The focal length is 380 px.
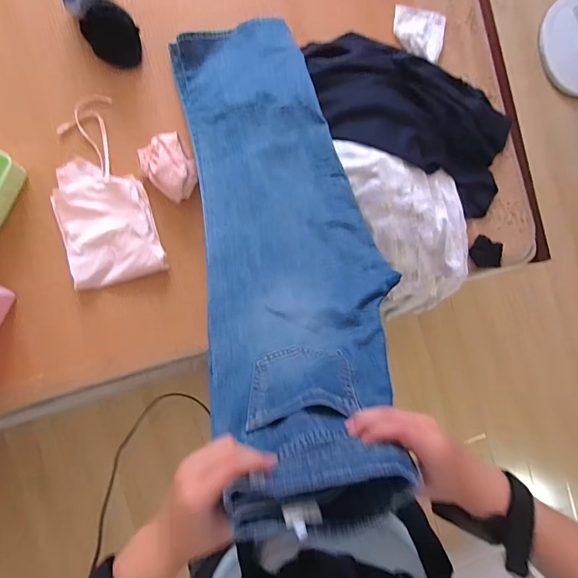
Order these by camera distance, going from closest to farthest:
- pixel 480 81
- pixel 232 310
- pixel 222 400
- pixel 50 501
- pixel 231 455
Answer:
pixel 231 455 < pixel 222 400 < pixel 232 310 < pixel 480 81 < pixel 50 501

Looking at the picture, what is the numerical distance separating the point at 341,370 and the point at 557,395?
5.271 feet

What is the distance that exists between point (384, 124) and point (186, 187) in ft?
1.44

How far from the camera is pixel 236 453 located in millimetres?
324

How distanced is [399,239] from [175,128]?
56.3cm

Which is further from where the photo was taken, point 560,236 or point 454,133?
point 560,236

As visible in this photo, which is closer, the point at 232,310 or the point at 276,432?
the point at 276,432

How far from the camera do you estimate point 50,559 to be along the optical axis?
125.8 centimetres

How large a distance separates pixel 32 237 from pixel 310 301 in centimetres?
64.1

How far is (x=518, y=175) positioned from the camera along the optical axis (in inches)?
36.91

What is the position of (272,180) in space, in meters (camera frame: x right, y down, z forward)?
(-0.030, -0.204, 0.709)

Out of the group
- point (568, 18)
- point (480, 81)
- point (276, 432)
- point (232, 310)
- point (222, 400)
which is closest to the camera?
point (276, 432)

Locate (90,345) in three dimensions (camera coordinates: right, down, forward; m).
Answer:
(-0.432, 0.124, 0.819)

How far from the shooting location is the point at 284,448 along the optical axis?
363mm

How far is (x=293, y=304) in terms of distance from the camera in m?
0.56

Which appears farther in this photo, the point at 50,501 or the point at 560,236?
the point at 560,236

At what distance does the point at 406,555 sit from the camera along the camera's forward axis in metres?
0.41

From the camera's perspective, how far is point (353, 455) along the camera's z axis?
317 millimetres

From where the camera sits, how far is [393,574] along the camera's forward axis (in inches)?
14.90

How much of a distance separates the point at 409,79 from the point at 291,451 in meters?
0.83

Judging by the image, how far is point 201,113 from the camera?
81.4cm

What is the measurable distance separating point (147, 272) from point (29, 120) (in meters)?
0.40

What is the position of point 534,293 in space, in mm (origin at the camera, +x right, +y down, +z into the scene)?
(998, 20, 1532)
